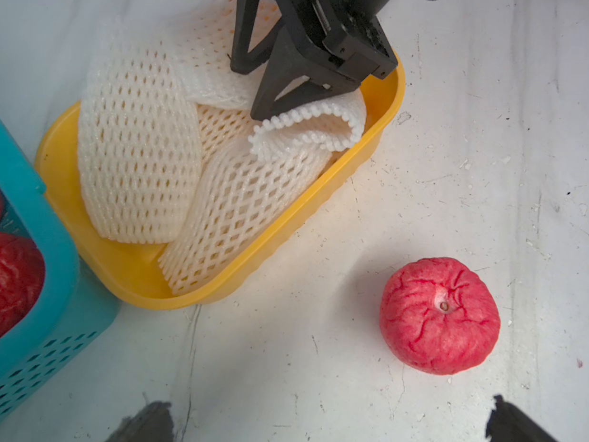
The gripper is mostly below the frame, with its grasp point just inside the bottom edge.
Distance between end-effector fingertips and the yellow tray at pixel (125, 264), in centimeters? A rough figure will do. Digits only.
Answer:
18
